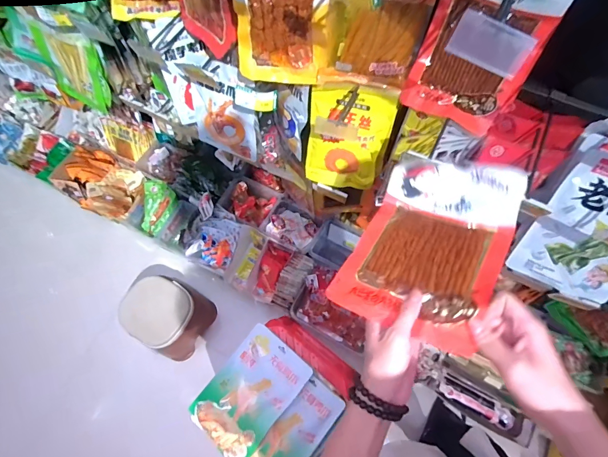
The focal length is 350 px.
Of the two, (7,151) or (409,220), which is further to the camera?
(7,151)

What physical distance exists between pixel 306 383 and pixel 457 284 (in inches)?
18.96

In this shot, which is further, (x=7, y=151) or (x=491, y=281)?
(x=7, y=151)

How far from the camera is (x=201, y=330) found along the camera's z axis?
1.44 metres

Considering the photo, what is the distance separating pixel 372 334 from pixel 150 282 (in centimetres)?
106.0

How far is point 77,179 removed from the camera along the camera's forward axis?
1467 millimetres

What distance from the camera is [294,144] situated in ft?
2.95

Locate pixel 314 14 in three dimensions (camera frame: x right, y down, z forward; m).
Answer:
(0.019, -0.370, 0.609)

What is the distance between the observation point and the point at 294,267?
1.25 m

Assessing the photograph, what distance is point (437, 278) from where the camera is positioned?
16.50 inches

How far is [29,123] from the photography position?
1.58 m

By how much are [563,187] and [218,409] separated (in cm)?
83.4

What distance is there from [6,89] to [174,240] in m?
1.13

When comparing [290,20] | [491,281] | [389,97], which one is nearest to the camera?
[491,281]

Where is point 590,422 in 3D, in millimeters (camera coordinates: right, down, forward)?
(260, 176, 319)

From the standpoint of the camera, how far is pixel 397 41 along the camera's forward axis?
24.56 inches

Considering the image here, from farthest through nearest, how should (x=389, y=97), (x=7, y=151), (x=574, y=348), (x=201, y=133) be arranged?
(x=7, y=151)
(x=574, y=348)
(x=201, y=133)
(x=389, y=97)

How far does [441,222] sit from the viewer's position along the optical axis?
49.3 centimetres

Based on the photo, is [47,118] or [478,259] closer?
[478,259]

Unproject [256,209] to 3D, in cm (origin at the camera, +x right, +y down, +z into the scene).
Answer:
(-18.9, -7.7, 140.1)

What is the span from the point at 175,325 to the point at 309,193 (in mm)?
699

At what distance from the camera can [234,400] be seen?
0.77 meters

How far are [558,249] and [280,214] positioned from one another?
903 millimetres
